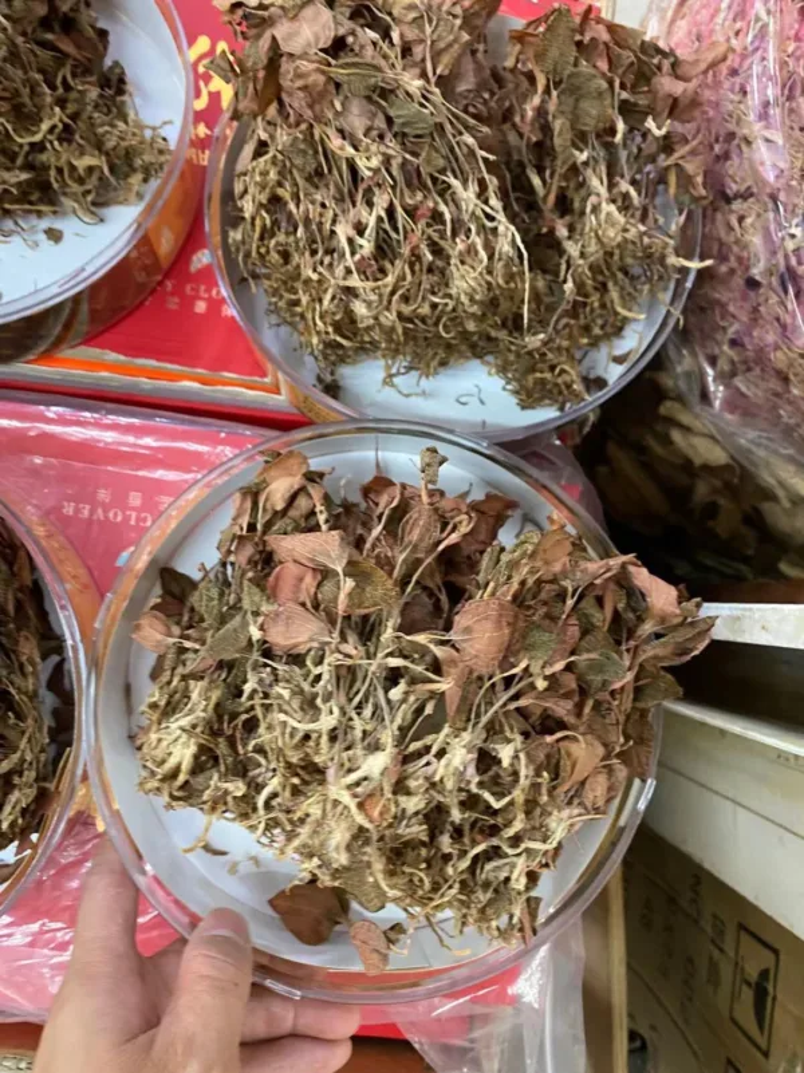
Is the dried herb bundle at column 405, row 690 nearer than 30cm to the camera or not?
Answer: No.
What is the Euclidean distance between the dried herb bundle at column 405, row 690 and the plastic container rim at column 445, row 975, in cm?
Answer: 14.7
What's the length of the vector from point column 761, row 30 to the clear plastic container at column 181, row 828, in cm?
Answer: 37.0
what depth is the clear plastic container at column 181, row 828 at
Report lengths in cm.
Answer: 47.5
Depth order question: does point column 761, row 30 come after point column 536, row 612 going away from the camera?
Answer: Yes.
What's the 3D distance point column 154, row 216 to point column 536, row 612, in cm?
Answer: 22.3
